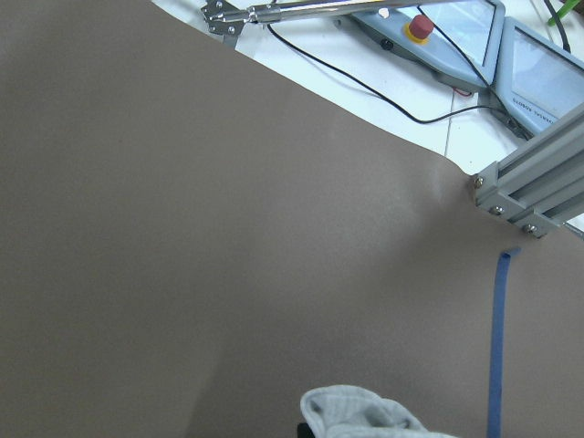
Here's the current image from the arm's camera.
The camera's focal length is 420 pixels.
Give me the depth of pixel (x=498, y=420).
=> About 26.1 cm.
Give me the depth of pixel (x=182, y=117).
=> About 27.3 cm.
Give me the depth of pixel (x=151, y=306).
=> About 21.9 cm.
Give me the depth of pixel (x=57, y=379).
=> About 19.4 cm.
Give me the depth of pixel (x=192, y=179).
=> About 25.7 cm.
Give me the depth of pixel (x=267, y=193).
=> About 26.9 cm.
